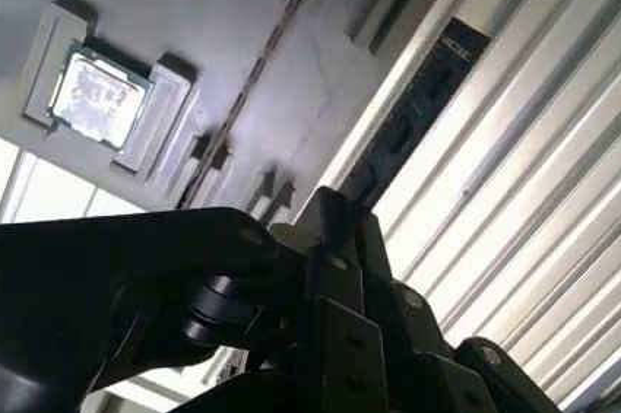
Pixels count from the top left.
estimated width of the square silver processor chip	36 millimeters.
